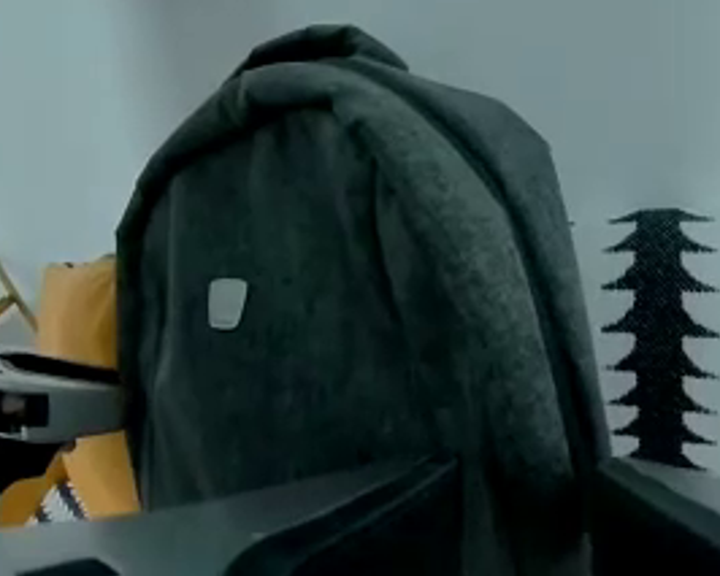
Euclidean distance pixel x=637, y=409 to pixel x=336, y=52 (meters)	0.206
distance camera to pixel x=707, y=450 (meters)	0.129
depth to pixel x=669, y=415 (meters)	0.140
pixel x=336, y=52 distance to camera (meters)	0.164
